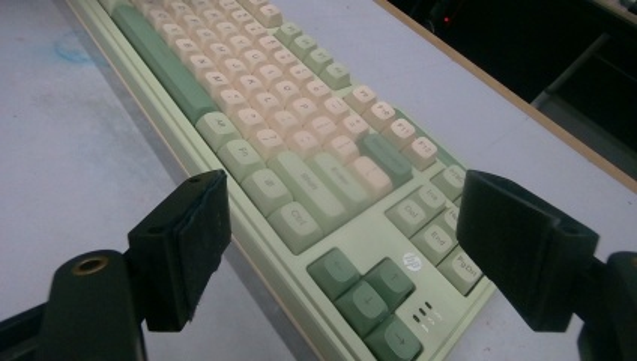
Question: Please report the distance between the lens and the arrow keys near 368,294. Tell me briefly.
Answer: The arrow keys near 368,294 lies at roughly 14.0 centimetres from the camera.

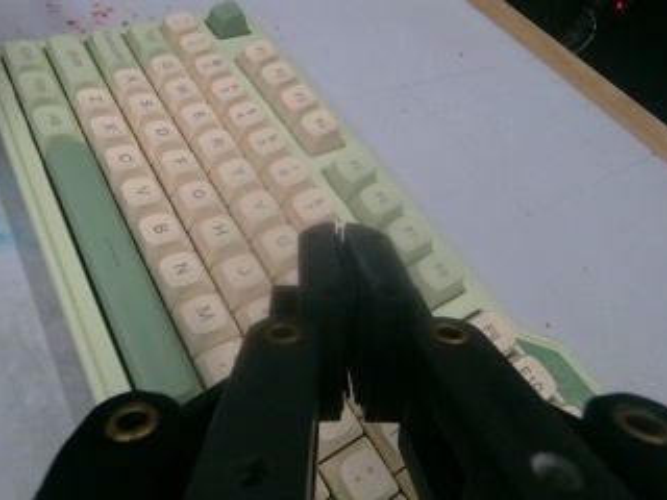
Question: Please report the distance between the lens and pixel 51,446. Tell me briefly.
Answer: Pixel 51,446 lies at roughly 13.7 centimetres from the camera.

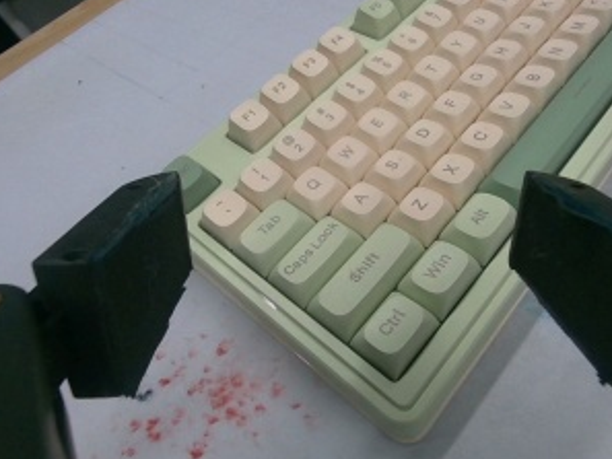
Question: Please report the distance between the lens and pixel 200,379. Tell me briefly.
Answer: Pixel 200,379 lies at roughly 16.9 centimetres from the camera.

